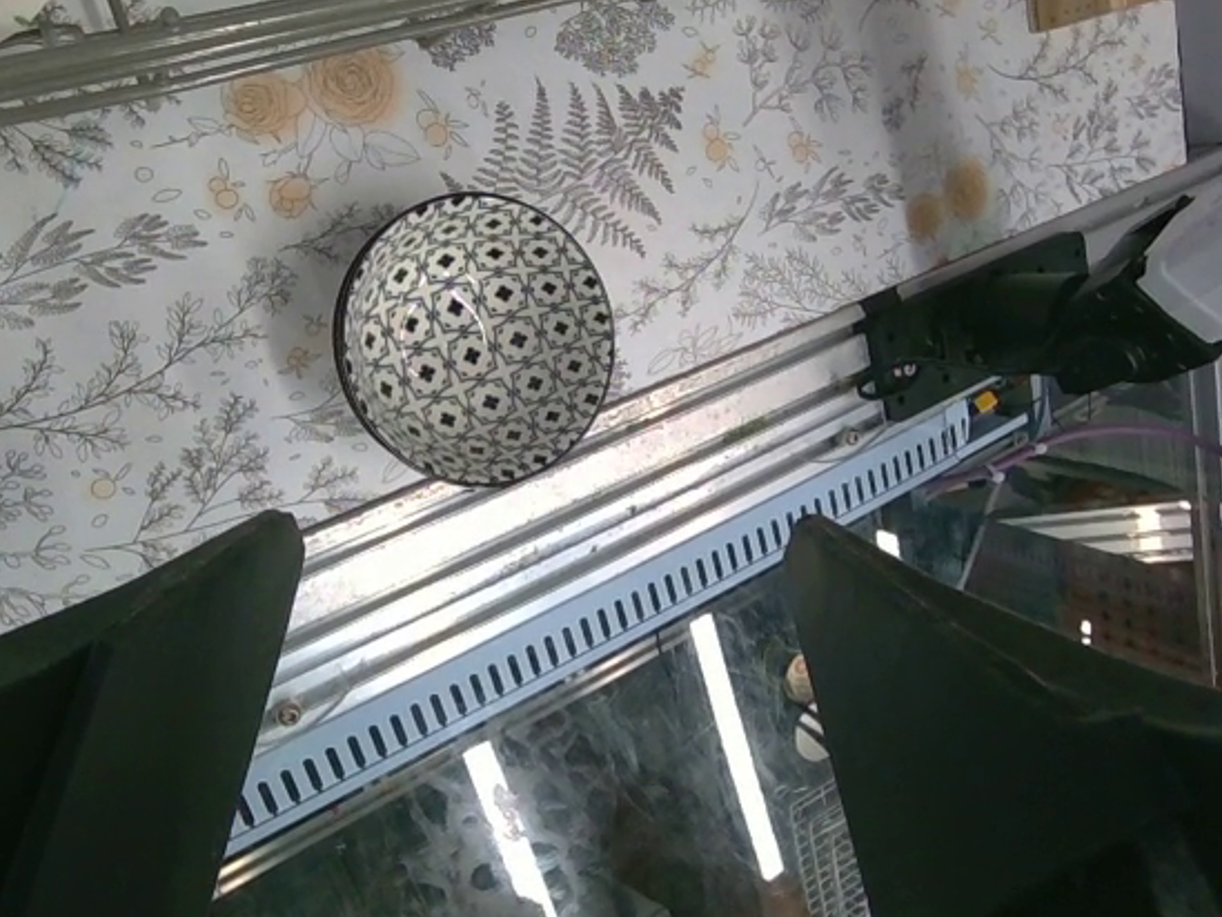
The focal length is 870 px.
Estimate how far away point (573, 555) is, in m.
0.454
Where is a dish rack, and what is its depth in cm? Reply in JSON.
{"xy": [58, 70], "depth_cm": 19.7}
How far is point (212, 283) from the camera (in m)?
0.361
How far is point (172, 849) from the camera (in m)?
0.101
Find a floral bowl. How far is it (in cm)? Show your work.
Position in the image: (475, 321)
Edges: (474, 194), (474, 484)
Apparent size = 484 - 194 = 290 px
True size ≈ 11.2 cm
Distance from the camera = focal length * true size / apparent size = 870 * 11.2 / 290 = 33.6 cm
